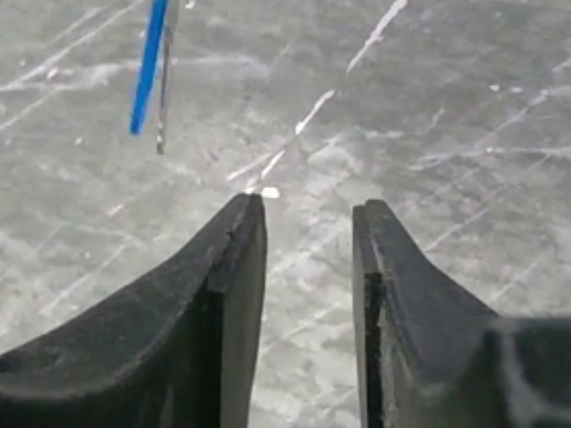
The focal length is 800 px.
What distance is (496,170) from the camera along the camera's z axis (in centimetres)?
36.8

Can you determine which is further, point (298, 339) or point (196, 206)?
point (196, 206)

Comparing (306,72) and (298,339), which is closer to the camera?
(298,339)

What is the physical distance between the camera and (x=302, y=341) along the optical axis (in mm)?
349

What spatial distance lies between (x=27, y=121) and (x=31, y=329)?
11.3 centimetres

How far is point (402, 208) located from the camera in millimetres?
366

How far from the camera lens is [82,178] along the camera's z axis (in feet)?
1.319

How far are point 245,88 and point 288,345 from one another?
135mm

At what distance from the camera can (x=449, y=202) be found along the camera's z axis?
0.365m

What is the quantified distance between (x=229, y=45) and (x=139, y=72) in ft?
0.161

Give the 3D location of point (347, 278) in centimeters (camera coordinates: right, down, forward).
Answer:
(2.8, 2.8, 35.7)

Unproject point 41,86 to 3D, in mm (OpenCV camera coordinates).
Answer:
(-129, -68, 431)

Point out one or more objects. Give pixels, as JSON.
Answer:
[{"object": "blue-headed key", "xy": [151, 51]}]

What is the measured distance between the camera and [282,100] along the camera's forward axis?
0.403 m

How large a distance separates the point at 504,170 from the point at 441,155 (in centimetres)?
3.0

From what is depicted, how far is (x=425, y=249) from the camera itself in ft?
1.171

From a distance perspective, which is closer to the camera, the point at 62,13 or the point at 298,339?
the point at 298,339

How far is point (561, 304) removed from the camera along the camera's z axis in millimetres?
337
